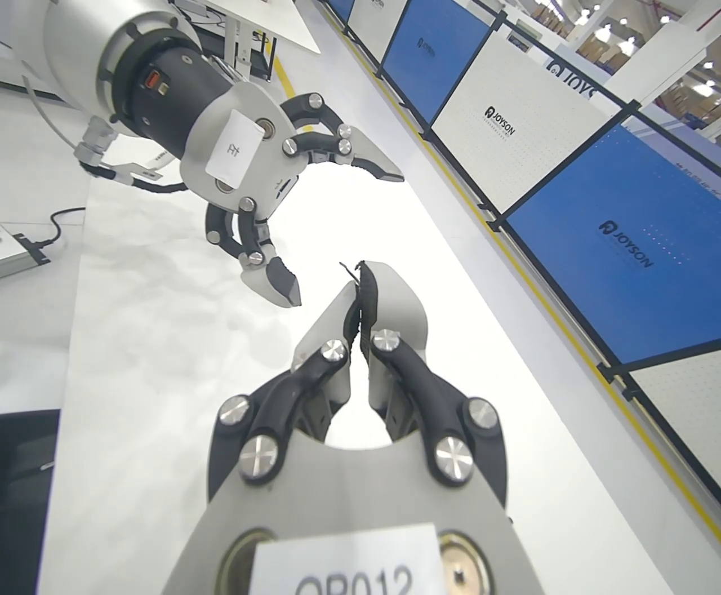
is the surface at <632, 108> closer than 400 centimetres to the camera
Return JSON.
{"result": true}
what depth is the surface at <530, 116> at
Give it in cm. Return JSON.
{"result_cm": 202.8}
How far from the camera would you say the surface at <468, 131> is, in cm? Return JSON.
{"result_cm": 242.6}
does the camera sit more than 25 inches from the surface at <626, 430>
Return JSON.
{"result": true}
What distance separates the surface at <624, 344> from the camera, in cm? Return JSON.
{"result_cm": 175.5}
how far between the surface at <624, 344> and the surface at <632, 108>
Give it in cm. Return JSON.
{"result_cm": 155.1}
